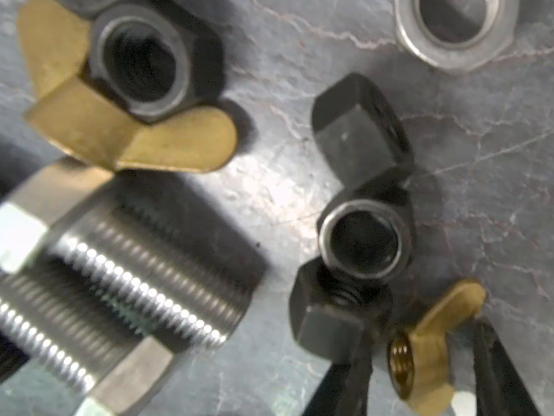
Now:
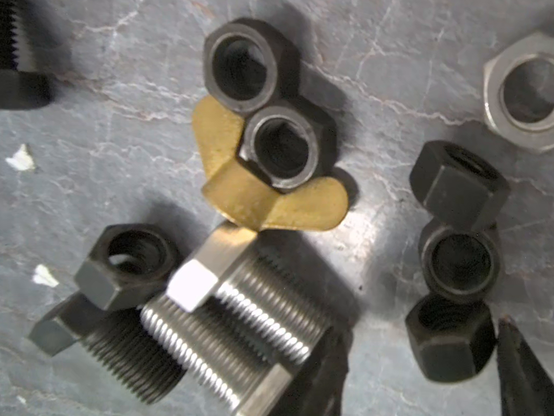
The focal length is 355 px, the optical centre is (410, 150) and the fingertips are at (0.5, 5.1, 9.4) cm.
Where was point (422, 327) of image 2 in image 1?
[318, 285]
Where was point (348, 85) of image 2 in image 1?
out of view
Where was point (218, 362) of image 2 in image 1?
[67, 337]
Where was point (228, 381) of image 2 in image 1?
[81, 359]
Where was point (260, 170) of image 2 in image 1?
[112, 90]
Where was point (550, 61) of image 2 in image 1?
out of view
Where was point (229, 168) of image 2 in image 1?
[66, 87]
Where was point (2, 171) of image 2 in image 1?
out of view
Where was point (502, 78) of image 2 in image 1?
out of view
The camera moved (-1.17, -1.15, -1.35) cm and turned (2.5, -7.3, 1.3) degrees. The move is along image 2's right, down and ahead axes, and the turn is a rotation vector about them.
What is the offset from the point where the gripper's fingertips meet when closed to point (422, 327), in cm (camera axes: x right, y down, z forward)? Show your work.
In image 1: (318, 285)
Lens distortion: small
Corrected for the turn = (318, 285) rotated by (-2.5, 7.3, -1.3) degrees = (367, 301)
Parallax in x = 367 - 422 = -55 px
Pixels from centre = 367 - 410 = -43 px
Depth = (focal length × move right - pixels from centre × move ahead) / parallax = (355 × (-1.17) - (-43) × (-1.35)) / (-55) = (-415.35 - 58.05) / (-55) = -473.4 / (-55) = 8.6 cm
Right of the camera ≈ 0.3 cm
Down from the camera ≈ 4.0 cm
From the fingertips = (right, down, depth) - fingertips = (0.3, 4.0, 8.6) - (0.5, 5.1, 9.4) = (-0.2, -1.1, -0.8) cm
Is that point where the fingertips would close? maybe
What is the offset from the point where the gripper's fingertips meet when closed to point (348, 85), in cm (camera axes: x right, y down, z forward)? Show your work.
In image 1: out of view, so can't triangulate
Depth ≈ 9.7 cm
Right of the camera = (x - centre x) × depth / focal length = (348 - 410) × 9.7 / 355 = -1.7 cm
Down from the camera = (y - centre y) × depth / focal length = (85 - 150) × 9.7 / 355 = -1.8 cm
From the fingertips = (right, down, depth) - fingertips = (-1.7, -1.8, 9.7) - (0.5, 5.1, 9.4) = (-2.2, -6.9, 0.3) cm
Is that point where the fingertips would close? no
